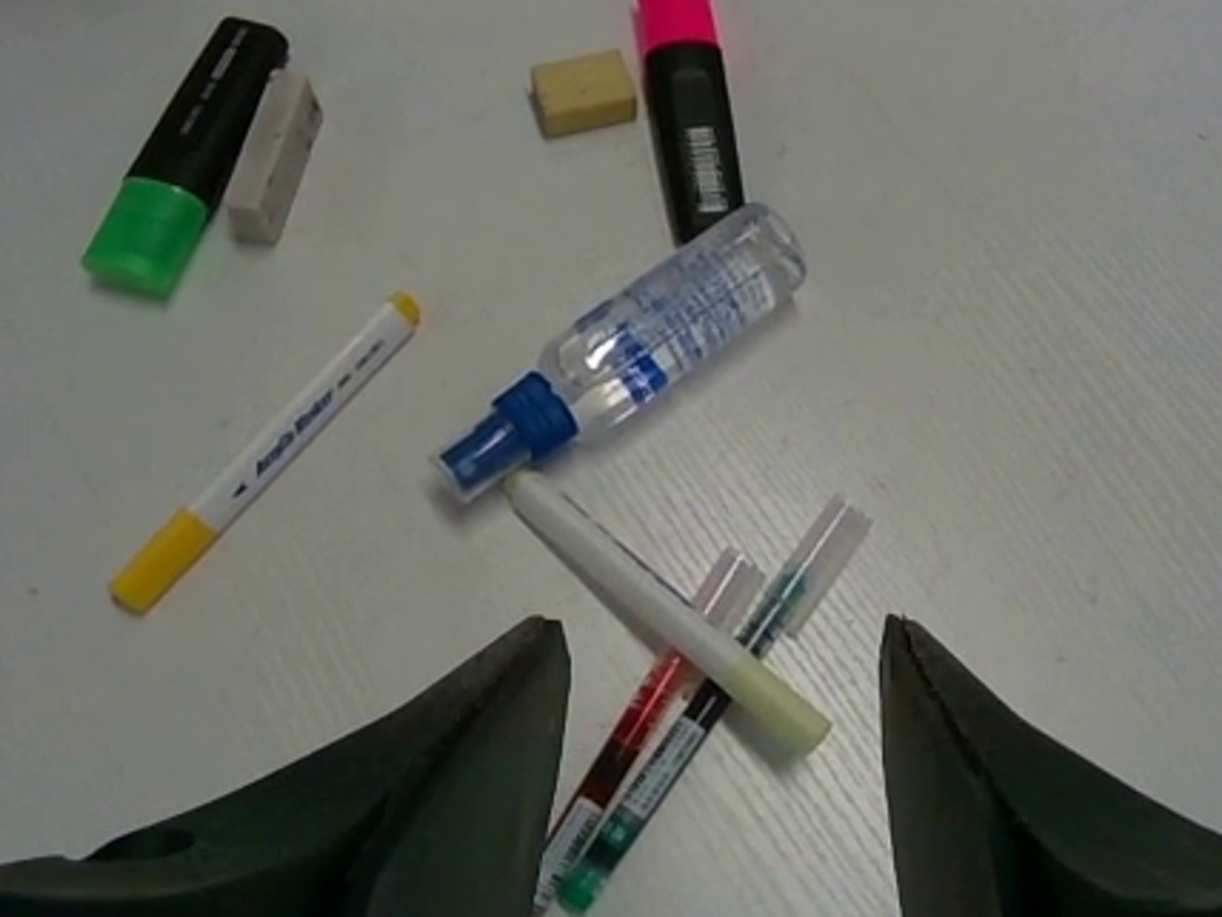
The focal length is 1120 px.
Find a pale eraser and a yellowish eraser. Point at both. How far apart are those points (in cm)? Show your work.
Pale eraser: pixel (269, 169), depth ≈ 35.0 cm
Yellowish eraser: pixel (581, 92), depth ≈ 38.1 cm
Gap in the image plane ≈ 10.0 cm
Depth gap = 38.1 − 35.0 = 3.1 cm
Total distance = √(gap in the image plane² + depth gap²) = √(10.0² + 3.1²) = 10.5 cm
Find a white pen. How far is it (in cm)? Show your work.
Position in the image: (187, 535)
Edge pixels: (120, 603), (416, 305)
Span in pixels = √((416 − 120)² + (603 − 305)²) = 420 px
True span ≈ 12.3 cm
Depth = focal length × true span / span in pixels = 1120 × 12.3 / 420 = 32.8 cm
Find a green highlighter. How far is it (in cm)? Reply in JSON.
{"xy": [144, 247], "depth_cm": 34.2}
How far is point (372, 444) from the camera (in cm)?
34.3
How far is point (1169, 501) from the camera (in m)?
0.364
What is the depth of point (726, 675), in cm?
31.0
